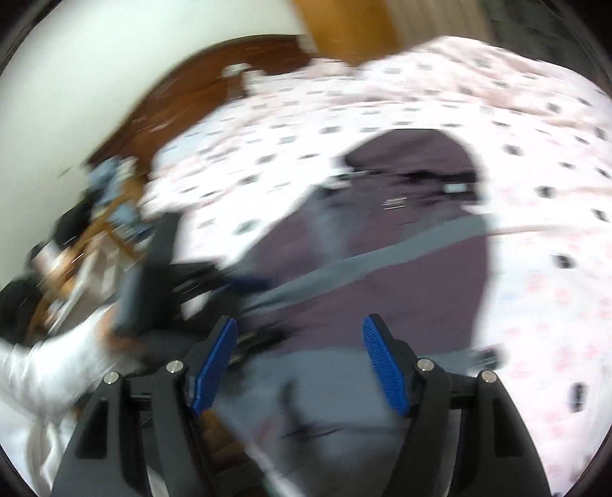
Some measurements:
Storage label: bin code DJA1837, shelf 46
(1) Checking: how far is the jacket @ (382, 291) from my camera right now (mm)?
Solution: 213 mm
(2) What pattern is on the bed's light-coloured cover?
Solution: Scattered small dark marks and faint pink shapes
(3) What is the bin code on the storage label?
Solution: The bin code is DJA1837.
(4) Could you check if the dark wooden headboard @ (214, 80) is closer to the camera than 640 mm? Write 1 for yes and 0 for no.
Solution: 0
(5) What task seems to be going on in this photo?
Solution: Someone seems to be handling or folding a piece of clothing on a bed using grippers.
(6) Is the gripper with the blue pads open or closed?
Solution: The gripper is open, with a gap between its two fingers.
